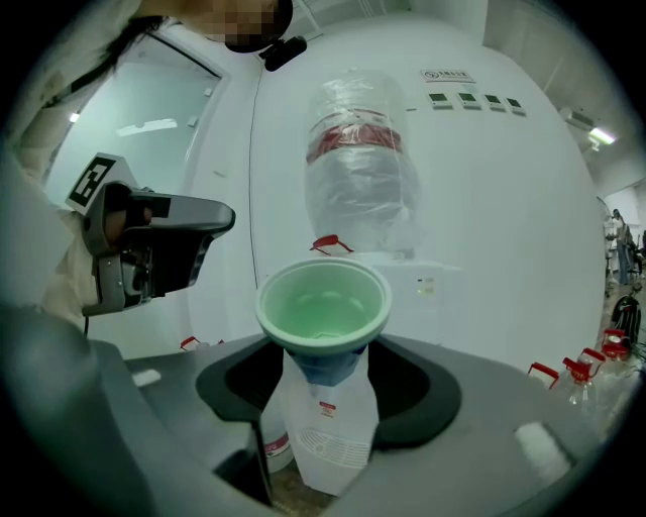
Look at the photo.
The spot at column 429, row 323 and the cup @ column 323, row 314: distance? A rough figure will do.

Roughly 15 cm.

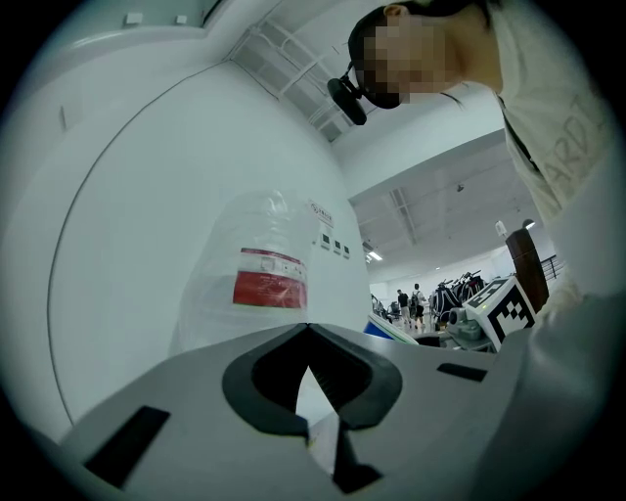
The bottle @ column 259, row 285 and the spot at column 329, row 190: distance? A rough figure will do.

Roughly 123 cm.

